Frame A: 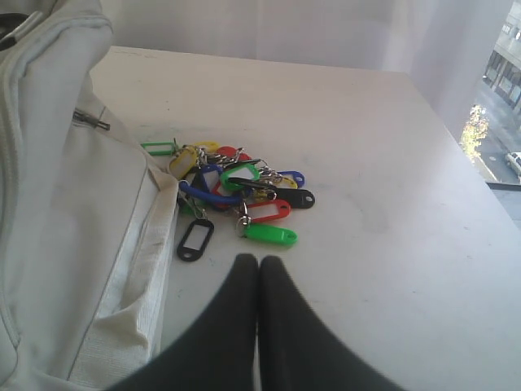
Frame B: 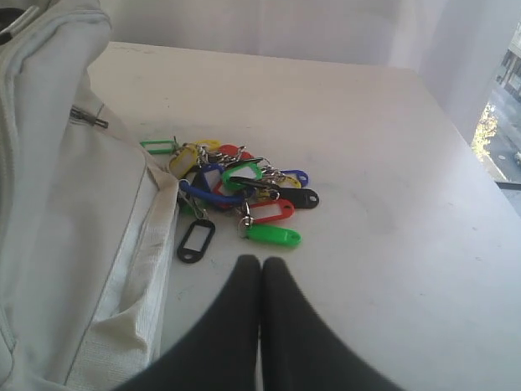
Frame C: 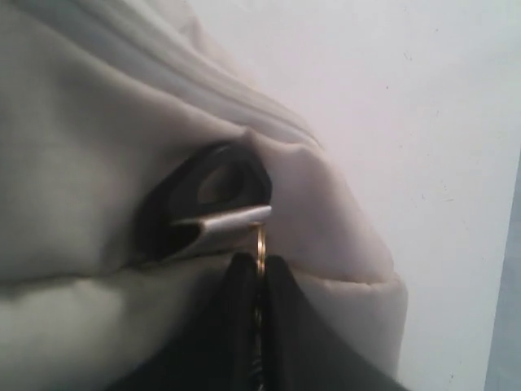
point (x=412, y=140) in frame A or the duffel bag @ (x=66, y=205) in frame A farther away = point (x=412, y=140) in frame A
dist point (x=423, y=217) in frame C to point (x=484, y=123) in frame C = 20.7 cm
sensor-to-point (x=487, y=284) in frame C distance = 49.7 cm
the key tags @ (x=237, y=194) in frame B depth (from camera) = 37.5 cm
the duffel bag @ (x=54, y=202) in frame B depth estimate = 27.0 cm
